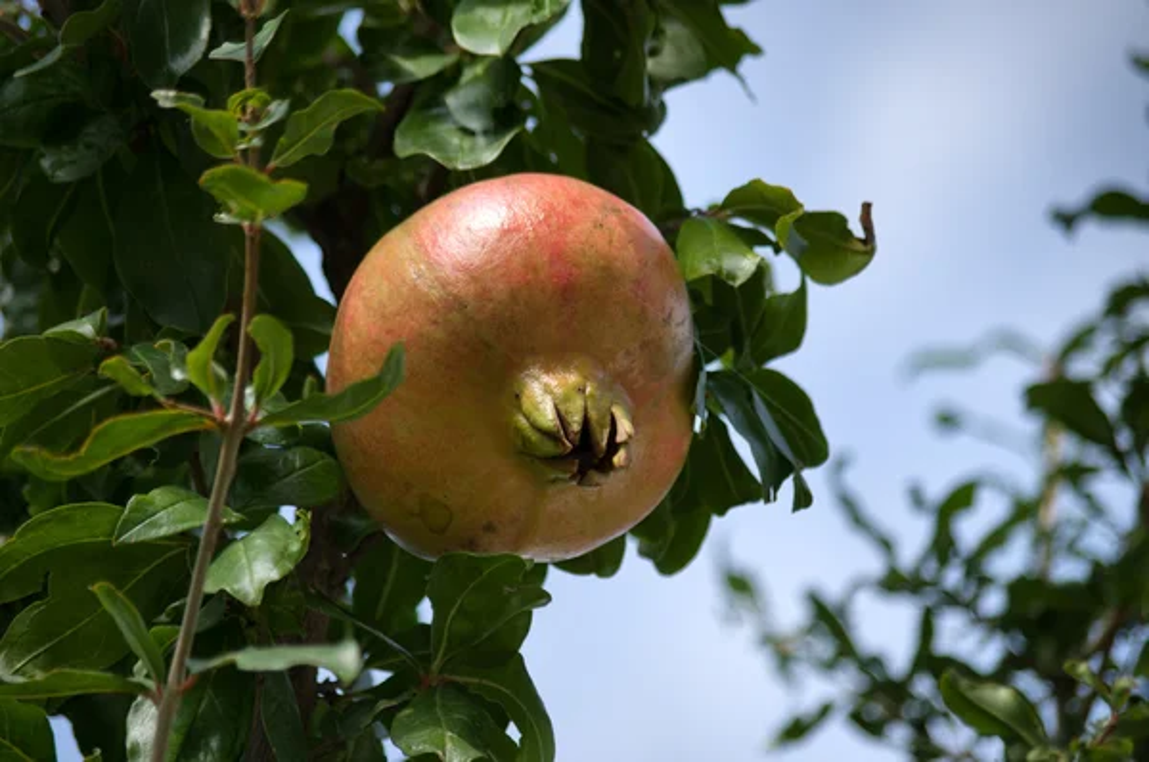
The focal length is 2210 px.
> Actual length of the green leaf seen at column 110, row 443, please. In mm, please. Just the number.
40
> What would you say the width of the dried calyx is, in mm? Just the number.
25
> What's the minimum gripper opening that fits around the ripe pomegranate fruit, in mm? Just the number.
91
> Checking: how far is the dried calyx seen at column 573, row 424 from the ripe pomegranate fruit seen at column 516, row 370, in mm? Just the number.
20
